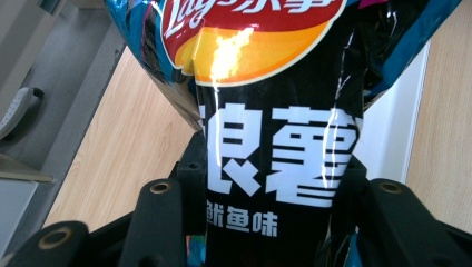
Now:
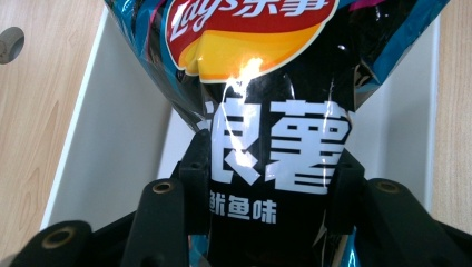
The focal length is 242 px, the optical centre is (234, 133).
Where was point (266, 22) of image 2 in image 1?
moved
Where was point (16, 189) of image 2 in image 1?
[156, 134]
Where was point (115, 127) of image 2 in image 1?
hidden
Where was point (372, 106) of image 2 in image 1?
[385, 99]
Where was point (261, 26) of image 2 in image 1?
moved
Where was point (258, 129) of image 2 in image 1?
moved
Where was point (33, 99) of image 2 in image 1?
hidden
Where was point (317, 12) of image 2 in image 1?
moved
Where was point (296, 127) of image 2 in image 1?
moved
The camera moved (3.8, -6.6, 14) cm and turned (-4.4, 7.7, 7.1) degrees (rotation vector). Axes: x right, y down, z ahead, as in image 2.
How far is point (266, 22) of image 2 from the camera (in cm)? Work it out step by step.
Same point in image 1: it moved, so can't triangulate
Depth: about 7.1 cm
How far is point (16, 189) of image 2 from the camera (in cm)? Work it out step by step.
Same point in image 1: (156, 134)
Lens distortion: small
Corrected for the turn = (156, 134) rotated by (4.4, -7.7, -7.1) degrees = (118, 127)
Shift in x = 118 - 16 = 102 px
Pixels from centre = 118 - 234 = -116 px
Depth = (focal length * move right - pixels from centre * move ahead) / shift = (242 * 3.8 - (-116) * 14) / 102 = (919.6 - (-1624)) / 102 = 2543.6 / 102 = 24.9 cm
